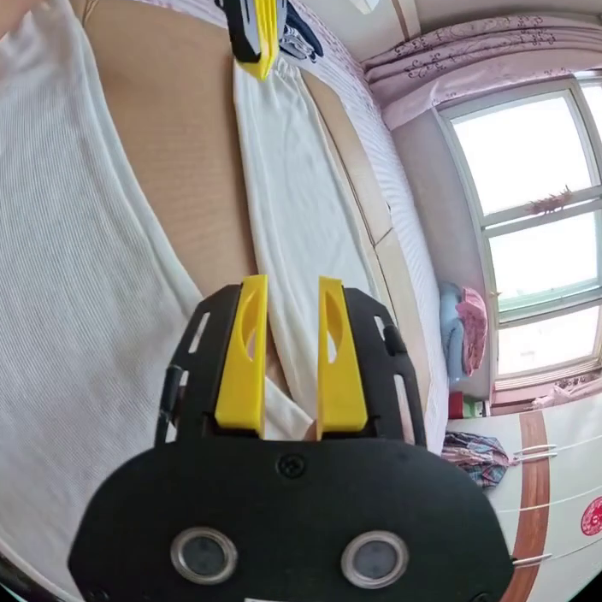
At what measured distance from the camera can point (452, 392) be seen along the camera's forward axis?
365.4cm

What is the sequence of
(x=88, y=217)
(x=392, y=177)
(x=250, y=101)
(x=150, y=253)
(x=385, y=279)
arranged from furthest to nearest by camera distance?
(x=392, y=177) > (x=385, y=279) > (x=250, y=101) > (x=150, y=253) > (x=88, y=217)

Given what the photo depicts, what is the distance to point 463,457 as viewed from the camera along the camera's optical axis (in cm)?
234.9

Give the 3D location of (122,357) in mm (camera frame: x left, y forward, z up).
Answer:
(184, 207, -63)

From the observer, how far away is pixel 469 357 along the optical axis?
2425 millimetres

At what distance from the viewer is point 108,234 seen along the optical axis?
0.189 metres

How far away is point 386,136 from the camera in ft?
6.653

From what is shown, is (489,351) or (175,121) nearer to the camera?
(175,121)

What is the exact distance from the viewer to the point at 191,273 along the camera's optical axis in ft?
0.938

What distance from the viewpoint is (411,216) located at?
207.7 centimetres

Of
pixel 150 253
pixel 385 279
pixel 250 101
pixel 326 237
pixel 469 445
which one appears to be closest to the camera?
pixel 150 253

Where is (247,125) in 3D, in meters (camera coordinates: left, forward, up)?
(0.103, 0.392, 0.347)

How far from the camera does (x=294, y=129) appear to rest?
0.536 metres

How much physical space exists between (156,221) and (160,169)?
8.3 centimetres

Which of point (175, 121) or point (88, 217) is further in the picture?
point (175, 121)

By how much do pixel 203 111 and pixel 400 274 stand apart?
114.2 cm

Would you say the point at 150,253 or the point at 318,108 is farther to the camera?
the point at 318,108

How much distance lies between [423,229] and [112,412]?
3284 millimetres

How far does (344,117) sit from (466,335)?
2.506m

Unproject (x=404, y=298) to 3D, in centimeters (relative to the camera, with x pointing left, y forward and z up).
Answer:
(-54.9, 121.4, 0.5)

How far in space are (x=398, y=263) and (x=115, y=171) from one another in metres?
1.225

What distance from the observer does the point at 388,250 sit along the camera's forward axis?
108.9 centimetres

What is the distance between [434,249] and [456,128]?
1.722 metres
